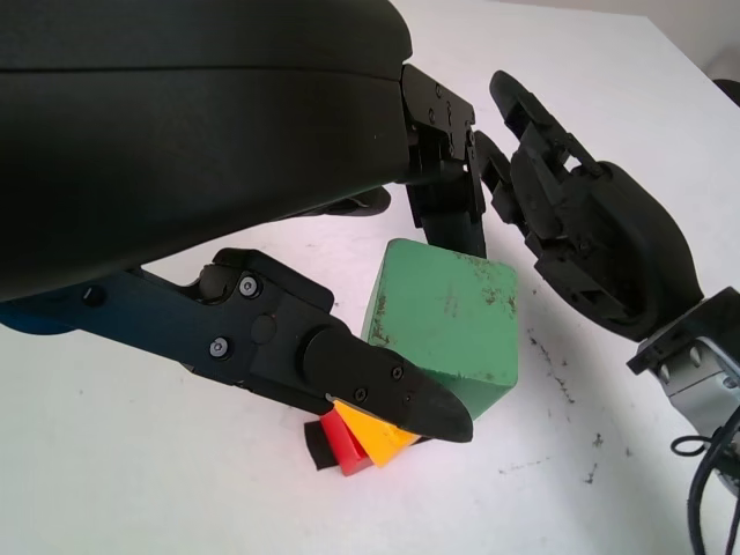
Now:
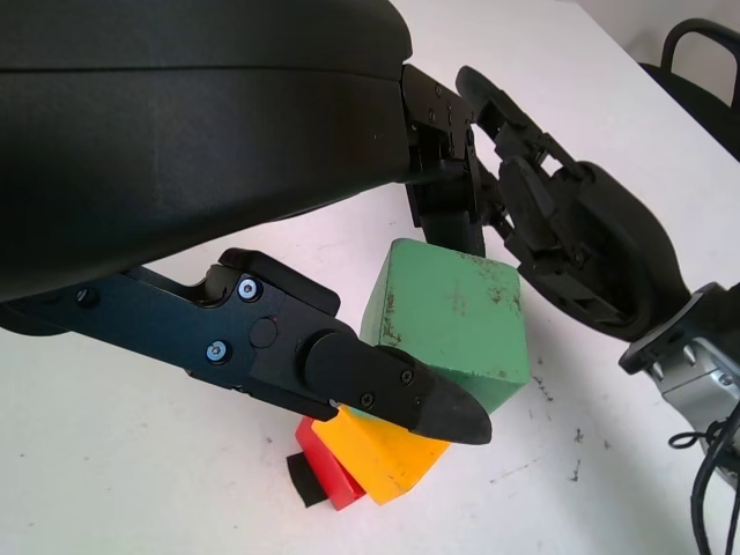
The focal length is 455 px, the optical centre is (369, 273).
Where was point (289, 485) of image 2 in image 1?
[304, 448]
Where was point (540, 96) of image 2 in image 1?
[590, 108]
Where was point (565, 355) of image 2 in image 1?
[592, 360]
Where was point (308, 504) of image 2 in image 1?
[319, 467]
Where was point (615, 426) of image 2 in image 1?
[639, 435]
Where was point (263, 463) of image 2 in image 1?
[282, 426]
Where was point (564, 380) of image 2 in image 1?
[588, 385]
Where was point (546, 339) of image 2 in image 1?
[572, 343]
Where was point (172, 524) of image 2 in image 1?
[197, 468]
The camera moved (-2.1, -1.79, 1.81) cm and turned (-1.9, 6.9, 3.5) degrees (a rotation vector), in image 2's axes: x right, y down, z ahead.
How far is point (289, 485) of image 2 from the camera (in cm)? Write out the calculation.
Match in image 1: (304, 448)
Lens distortion: small
Corrected for the turn = (304, 448) rotated by (1.9, -6.9, -3.5) degrees = (259, 440)
Disparity in y = 440 − 485 = -45 px
Pixels from centre = 440 − 273 = 167 px
Depth = (focal length × move down − pixels from centre × move ahead) / disparity = (455 × (-1.79) − 167 × 1.81) / (-45) = (-814.45 − 302.27) / (-45) = -1116.72 / (-45) = 24.8 cm
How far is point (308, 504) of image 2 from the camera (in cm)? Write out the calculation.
Match in image 1: (319, 467)
Lens distortion: small
Corrected for the turn = (319, 467) rotated by (1.9, -6.9, -3.5) degrees = (275, 457)
Disparity in y = 457 − 504 = -47 px
Pixels from centre = 457 − 273 = 184 px
Depth = (focal length × move down − pixels from centre × move ahead) / disparity = (455 × (-1.79) − 184 × 1.81) / (-47) = (-814.45 − 333.04) / (-47) = -1147.49 / (-47) = 24.4 cm
